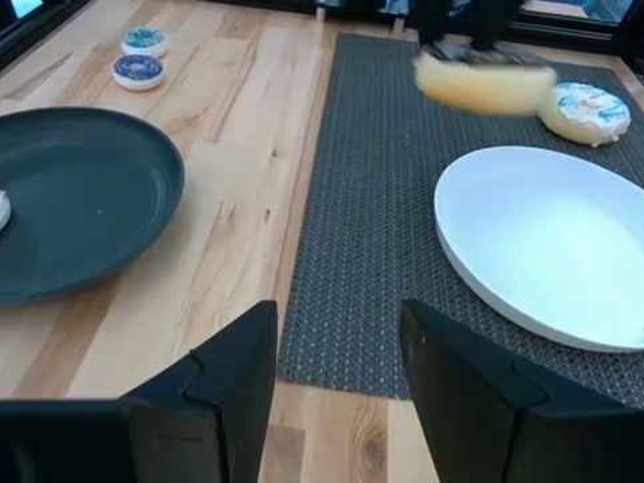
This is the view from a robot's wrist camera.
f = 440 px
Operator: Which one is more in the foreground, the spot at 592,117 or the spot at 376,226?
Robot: spot at 376,226
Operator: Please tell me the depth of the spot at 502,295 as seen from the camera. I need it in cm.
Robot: 27.3
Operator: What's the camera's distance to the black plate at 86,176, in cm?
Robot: 32.9
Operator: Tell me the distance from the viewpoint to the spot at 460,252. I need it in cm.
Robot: 29.5
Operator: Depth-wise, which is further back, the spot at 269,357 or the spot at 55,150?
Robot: spot at 55,150
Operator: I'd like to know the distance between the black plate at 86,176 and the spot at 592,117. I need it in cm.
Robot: 46.0
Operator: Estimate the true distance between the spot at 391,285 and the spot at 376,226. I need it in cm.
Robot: 5.6
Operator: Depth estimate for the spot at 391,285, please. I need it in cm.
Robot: 29.6
